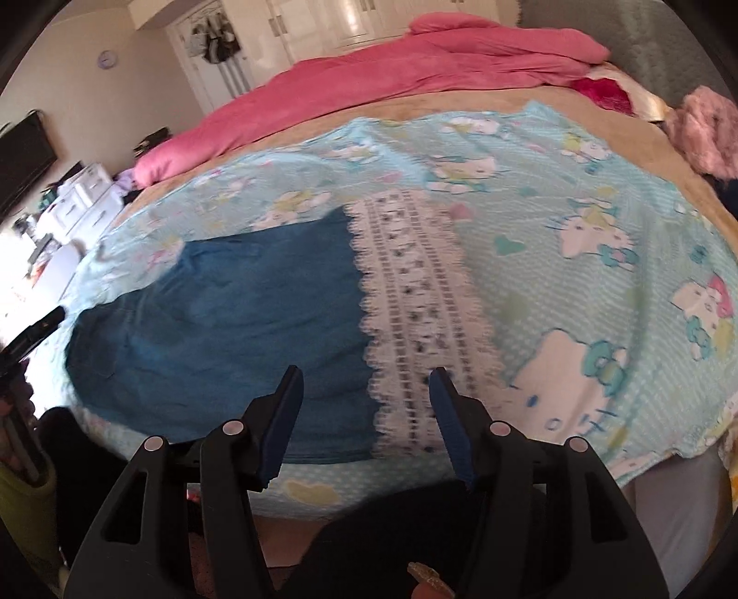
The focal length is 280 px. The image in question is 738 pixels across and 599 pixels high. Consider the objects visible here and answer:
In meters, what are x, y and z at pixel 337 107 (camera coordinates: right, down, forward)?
(-0.079, -0.530, 0.630)

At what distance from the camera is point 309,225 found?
0.27 meters

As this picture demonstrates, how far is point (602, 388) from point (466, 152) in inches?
12.57

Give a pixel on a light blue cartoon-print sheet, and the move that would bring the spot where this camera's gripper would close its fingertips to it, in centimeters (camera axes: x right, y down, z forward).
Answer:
[577, 231], offset (18.3, -9.9, 6.2)

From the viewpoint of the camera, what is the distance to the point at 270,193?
37.9cm

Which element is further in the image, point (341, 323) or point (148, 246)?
point (148, 246)

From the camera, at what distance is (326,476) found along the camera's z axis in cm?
14.5

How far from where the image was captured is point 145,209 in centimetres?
59.6

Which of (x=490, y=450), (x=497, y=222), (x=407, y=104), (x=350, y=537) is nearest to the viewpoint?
(x=490, y=450)

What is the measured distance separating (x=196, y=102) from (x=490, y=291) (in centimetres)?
385.3

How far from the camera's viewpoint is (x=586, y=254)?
0.17 metres

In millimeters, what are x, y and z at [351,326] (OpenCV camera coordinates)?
(-10, 15, 183)

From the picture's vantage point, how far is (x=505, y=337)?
0.499 feet

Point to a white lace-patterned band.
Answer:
[415,300]

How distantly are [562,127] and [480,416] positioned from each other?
1.612 ft

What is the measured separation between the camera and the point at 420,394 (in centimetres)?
14.4

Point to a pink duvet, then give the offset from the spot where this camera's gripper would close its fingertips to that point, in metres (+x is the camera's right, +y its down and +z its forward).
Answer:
(392, 79), offset (0.072, -0.657, 0.471)

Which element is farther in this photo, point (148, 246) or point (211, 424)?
point (148, 246)

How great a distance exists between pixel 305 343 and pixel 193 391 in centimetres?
10.7

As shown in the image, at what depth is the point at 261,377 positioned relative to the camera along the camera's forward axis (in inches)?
7.07
